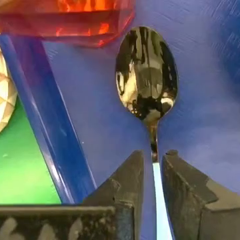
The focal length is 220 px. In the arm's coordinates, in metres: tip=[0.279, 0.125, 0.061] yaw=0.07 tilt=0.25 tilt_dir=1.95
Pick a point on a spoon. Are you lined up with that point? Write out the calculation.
Spoon: pixel (146, 73)
Spot straight below the gripper: (151, 139)
Error right in the picture ≈ -0.004 m
Error up in the picture ≈ 0.046 m
Picture right, in the arm's axes = (cos(yaw), sin(yaw)) = (cos(0.07), sin(0.07)) = (0.998, 0.070)
Picture up, in the arm's axes = (-sin(yaw), cos(yaw)) = (-0.070, 0.998)
Move = error right · picture right + error up · picture up = -0.004 · (0.998, 0.070) + 0.046 · (-0.070, 0.998) = (-0.007, 0.046) m
Target = tip + move = (0.279, 0.125) + (-0.007, 0.046) = (0.272, 0.171) m
Length of the move = √((-0.007)² + 0.046²) = 0.047 m
Lined up (within 0.02 m)? 0.047 ≥ 0.02, so no
